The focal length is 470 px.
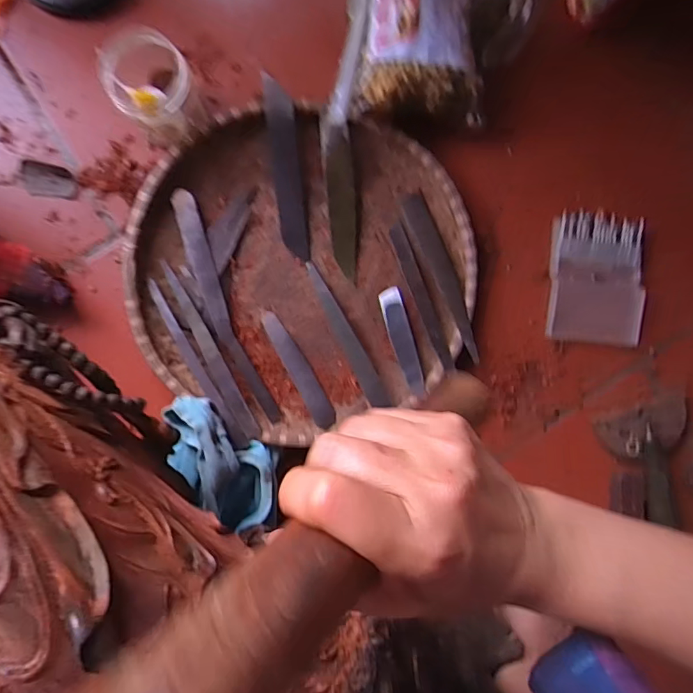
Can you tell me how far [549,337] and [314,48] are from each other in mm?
400

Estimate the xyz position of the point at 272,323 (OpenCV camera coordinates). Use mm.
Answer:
(-77, -23, 488)

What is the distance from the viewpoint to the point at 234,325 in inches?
19.11

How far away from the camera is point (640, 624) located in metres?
0.203

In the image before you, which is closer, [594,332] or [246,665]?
[246,665]

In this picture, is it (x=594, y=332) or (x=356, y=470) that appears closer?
(x=356, y=470)

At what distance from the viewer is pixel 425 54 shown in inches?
17.55

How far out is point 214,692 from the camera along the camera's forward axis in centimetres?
11.0

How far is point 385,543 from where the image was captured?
15.5cm

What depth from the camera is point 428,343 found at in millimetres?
487

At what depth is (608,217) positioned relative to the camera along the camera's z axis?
0.509 m

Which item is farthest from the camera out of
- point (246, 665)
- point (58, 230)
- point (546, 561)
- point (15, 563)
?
point (58, 230)

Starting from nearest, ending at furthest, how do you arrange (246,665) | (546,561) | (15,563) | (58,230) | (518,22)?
(246,665)
(546,561)
(15,563)
(518,22)
(58,230)

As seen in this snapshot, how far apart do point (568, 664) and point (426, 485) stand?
12.9 centimetres

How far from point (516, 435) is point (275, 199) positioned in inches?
13.91

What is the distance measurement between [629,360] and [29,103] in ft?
2.244

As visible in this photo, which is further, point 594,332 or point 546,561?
point 594,332

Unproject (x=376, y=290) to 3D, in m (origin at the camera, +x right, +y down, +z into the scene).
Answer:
(0.032, -0.058, 0.494)

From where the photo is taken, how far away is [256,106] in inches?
18.62

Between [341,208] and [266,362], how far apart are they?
178 mm

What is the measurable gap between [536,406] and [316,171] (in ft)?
1.102

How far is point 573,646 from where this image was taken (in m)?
0.219

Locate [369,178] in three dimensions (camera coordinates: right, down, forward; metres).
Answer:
(0.024, -0.178, 0.502)
